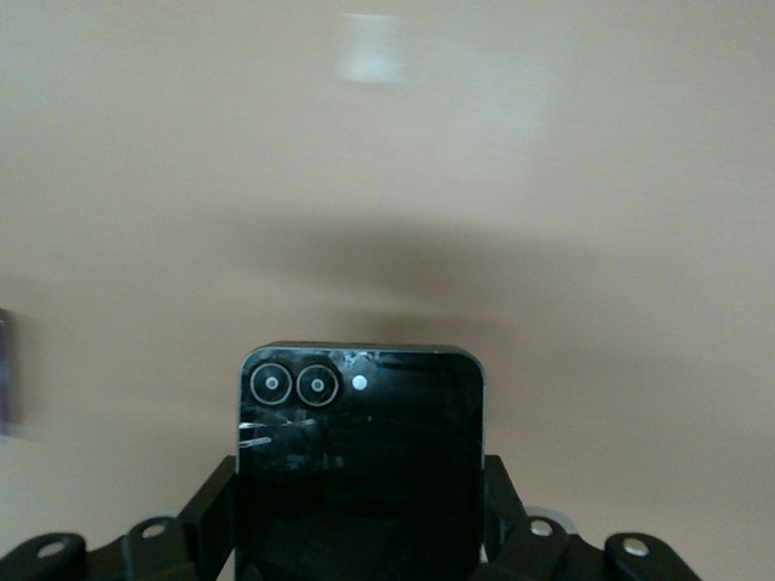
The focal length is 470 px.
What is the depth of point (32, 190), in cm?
25.9
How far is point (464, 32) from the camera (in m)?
0.219
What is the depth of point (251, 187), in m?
0.247
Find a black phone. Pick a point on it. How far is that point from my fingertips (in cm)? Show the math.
Where the fingertips would meet: at (361, 473), depth ≈ 16.4 cm
Black phone: at (361, 441), depth ≈ 13.7 cm
Forward = object depth - fingertip depth = 13.7 - 16.4 = -2.7 cm
Right of the fingertips ≈ 0.2 cm
Down from the fingertips ≈ -2.0 cm
Straight-line distance = √(forward² + right² + down²) = √((-2.7)² + 0.2² + (-2.0)²) = 3.4 cm
